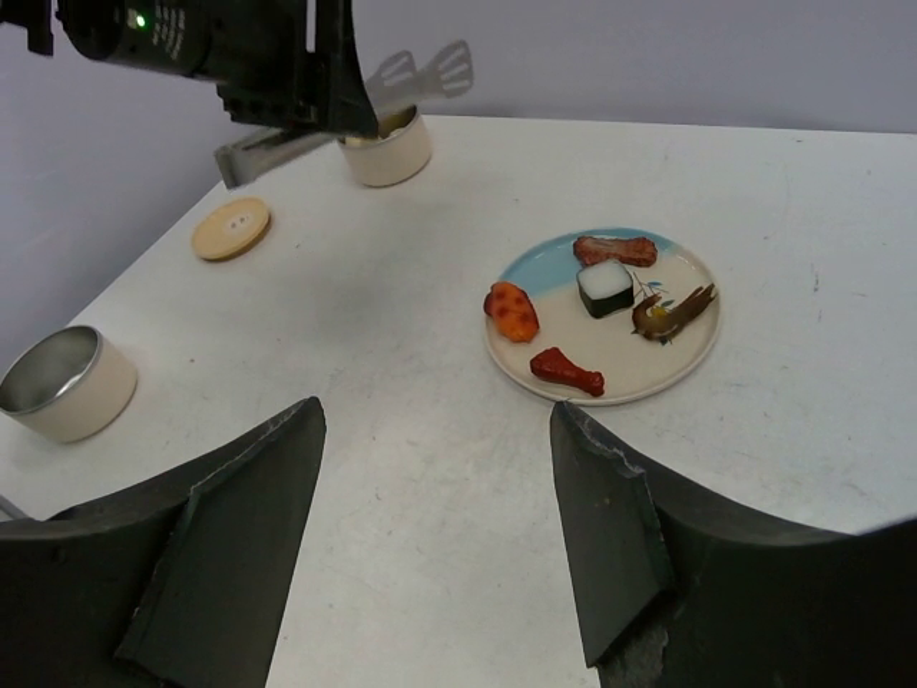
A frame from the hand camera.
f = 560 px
[request] If the gripper wants to line up with the plate near x=638, y=366, which way should it move laterally?
[reply] right
[request] Is 12 cm forward too short, in the sense that the gripper's fingertips would stop short of the food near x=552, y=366?
[reply] yes
[request] is the food right of your jaws?
[reply] yes
